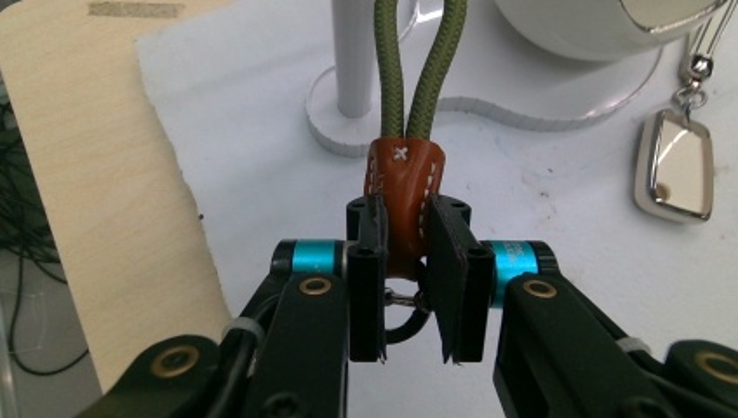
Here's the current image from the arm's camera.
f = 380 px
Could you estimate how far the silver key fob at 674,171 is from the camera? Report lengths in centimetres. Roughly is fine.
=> Roughly 22 centimetres.
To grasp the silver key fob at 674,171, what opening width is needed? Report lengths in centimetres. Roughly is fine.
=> It measures about 4 centimetres.
